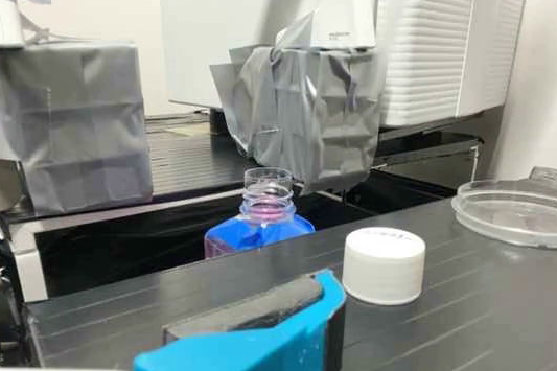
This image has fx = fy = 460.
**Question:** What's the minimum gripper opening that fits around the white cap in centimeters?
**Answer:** about 3.8 cm

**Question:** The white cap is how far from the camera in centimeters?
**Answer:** about 21.1 cm

